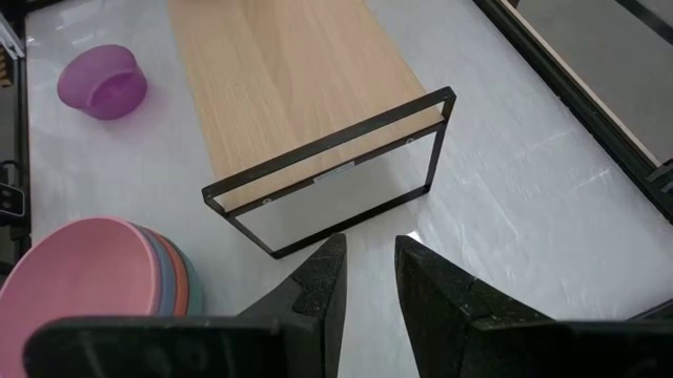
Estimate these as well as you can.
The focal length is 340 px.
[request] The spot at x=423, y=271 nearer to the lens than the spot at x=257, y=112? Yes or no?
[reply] Yes.
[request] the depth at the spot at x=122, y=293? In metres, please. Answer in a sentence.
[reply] Looking through the camera, the spot at x=122, y=293 is about 0.333 m away.
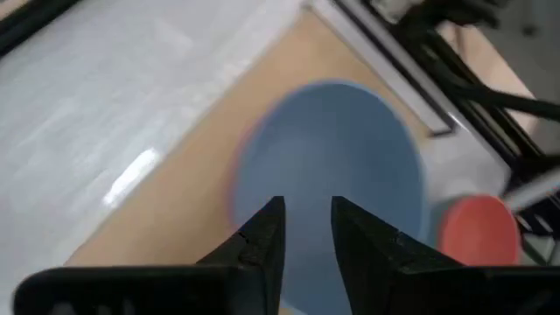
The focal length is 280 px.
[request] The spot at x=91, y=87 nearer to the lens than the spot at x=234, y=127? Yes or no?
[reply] No.
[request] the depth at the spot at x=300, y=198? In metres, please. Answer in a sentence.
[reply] Looking through the camera, the spot at x=300, y=198 is about 0.251 m away.
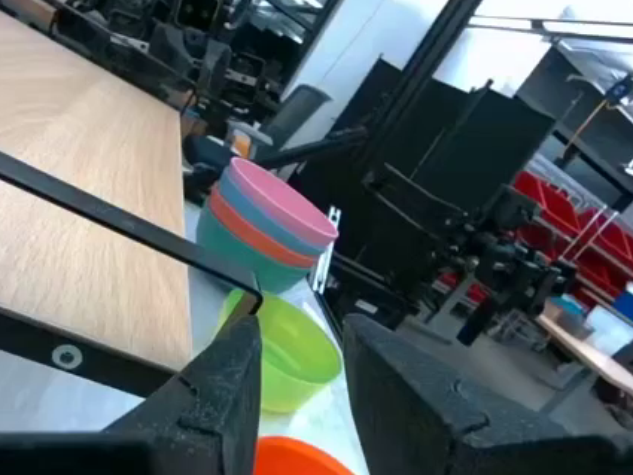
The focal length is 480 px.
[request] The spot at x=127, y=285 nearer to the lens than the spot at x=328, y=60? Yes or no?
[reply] Yes.
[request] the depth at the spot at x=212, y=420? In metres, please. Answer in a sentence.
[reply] Looking through the camera, the spot at x=212, y=420 is about 0.059 m away.
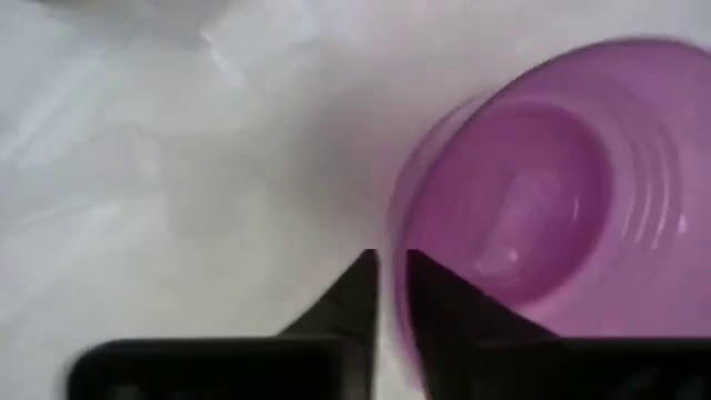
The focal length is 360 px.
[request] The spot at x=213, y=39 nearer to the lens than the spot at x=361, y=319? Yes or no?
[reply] No.
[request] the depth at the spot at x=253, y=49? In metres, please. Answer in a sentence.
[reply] Looking through the camera, the spot at x=253, y=49 is about 0.114 m away.
